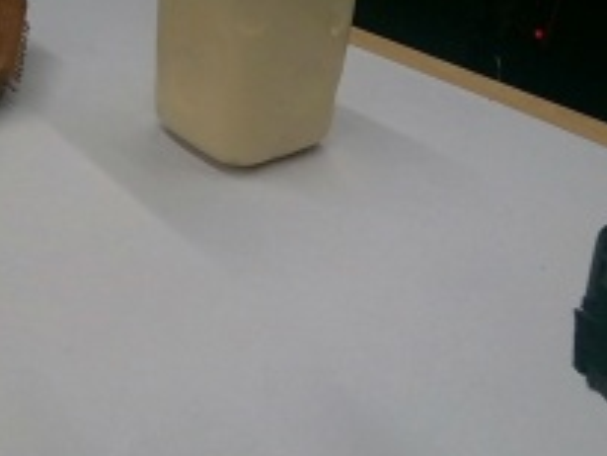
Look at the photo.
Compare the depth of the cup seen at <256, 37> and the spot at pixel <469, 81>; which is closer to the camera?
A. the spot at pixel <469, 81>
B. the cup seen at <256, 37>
B
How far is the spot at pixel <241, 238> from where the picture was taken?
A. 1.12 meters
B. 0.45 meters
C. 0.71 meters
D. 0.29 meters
D
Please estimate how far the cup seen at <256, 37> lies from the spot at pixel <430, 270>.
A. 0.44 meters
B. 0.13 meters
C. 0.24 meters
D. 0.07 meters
B
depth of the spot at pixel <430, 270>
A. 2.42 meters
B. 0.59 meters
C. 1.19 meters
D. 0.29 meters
D
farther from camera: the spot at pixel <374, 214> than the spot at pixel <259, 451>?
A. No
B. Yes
B
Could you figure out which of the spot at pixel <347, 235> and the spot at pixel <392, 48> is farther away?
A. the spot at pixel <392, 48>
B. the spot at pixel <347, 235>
A
